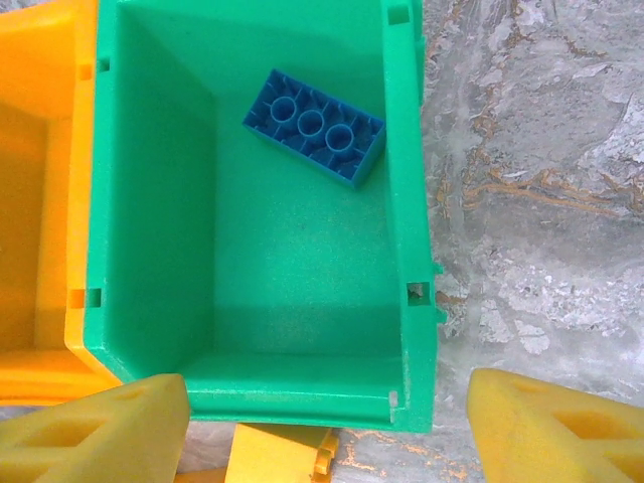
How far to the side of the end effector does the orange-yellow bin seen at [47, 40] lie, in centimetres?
Approximately 12.1 cm left.

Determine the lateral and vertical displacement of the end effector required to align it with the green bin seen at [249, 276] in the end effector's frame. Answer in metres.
You'd move 0.040 m left and 0.033 m down.

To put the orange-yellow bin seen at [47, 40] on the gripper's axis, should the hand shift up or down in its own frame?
It's up in the gripper's frame.

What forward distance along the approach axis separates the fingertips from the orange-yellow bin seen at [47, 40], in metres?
Something like 0.123 m.

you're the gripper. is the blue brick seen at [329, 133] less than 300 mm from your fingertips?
yep

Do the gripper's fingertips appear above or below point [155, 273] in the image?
The gripper's fingertips appear below point [155, 273] in the image.

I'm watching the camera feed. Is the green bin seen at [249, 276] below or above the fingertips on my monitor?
In the picture, the green bin seen at [249, 276] is above the fingertips.

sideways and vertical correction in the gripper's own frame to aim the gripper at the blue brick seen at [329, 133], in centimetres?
You'd move 0.2 cm right and 4.0 cm up.

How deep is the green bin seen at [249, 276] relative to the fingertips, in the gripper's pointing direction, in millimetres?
It's 111 mm.

